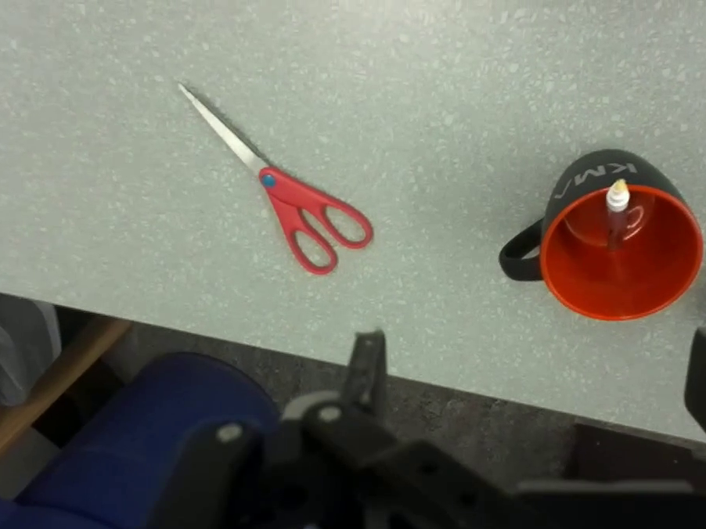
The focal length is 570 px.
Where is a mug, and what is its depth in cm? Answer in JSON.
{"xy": [621, 282], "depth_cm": 37.4}
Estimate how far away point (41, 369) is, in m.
1.295
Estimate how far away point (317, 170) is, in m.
0.431
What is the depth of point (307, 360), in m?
1.597
